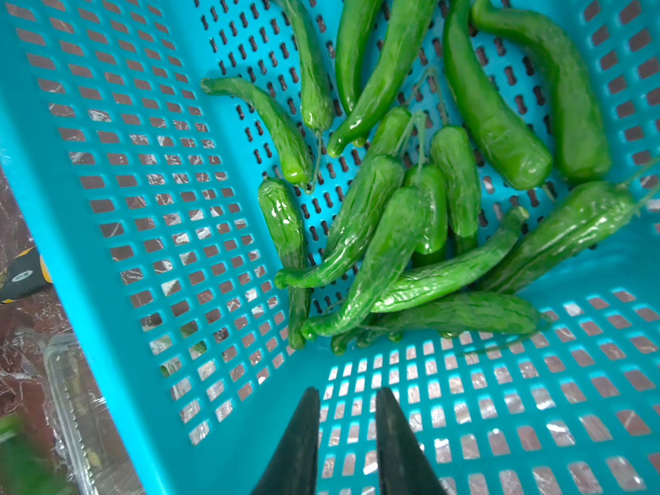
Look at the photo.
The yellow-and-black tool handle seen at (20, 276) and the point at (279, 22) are 0.32 m apart.
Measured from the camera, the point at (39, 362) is 0.33 m away.
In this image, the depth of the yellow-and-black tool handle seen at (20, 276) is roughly 0.28 m.
